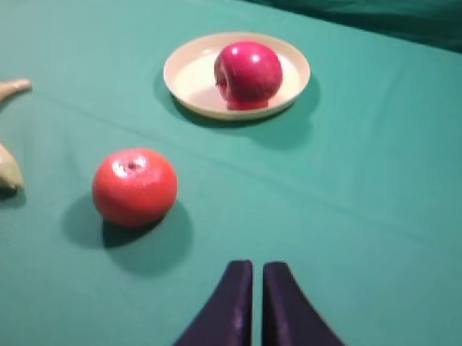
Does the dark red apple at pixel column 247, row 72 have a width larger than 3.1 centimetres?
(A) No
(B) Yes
(B) Yes
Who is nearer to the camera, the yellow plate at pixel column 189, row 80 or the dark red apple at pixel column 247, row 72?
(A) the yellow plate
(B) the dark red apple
(B) the dark red apple
